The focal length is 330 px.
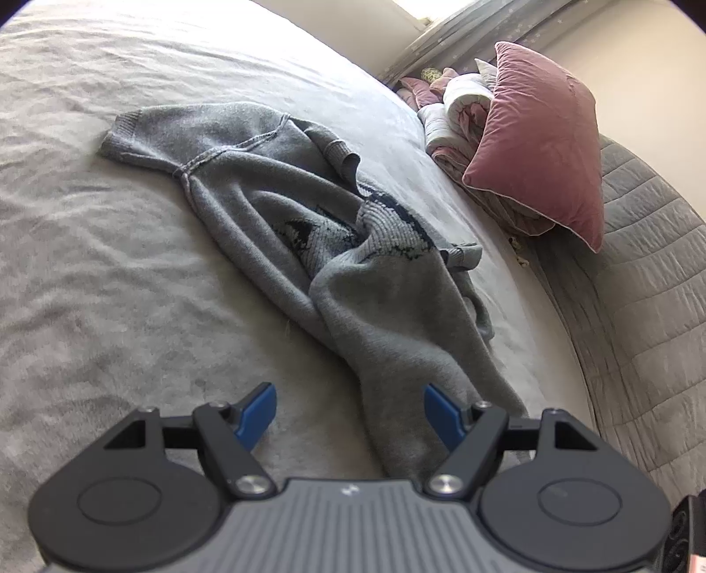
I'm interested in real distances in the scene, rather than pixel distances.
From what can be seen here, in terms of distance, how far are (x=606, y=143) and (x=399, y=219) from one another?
1.382 m

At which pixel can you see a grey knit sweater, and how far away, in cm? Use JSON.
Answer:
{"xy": [274, 189], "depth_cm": 22.7}

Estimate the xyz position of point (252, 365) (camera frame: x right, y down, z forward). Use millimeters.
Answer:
(-49, 28, 160)

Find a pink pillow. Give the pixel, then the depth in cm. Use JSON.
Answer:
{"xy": [538, 141], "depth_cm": 59.8}

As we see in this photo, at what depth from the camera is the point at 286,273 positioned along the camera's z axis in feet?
0.639

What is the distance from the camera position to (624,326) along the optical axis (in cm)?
61.9

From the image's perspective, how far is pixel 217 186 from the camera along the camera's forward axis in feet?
0.637

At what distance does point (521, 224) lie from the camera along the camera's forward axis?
87.0 cm

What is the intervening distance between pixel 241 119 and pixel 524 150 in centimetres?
64.9

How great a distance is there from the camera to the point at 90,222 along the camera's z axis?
0.127 meters

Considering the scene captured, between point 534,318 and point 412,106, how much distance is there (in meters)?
1.371

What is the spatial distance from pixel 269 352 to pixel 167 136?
0.547 ft

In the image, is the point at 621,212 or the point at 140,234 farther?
the point at 621,212

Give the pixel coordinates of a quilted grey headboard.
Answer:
[639,308]

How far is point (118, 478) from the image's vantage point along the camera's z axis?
5.3cm

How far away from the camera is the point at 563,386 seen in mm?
516

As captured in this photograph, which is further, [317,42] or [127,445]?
[317,42]

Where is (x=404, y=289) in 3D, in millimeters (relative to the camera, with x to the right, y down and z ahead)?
(31, -12, 185)

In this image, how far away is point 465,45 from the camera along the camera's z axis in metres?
1.489

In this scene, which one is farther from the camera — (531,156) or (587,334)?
(587,334)
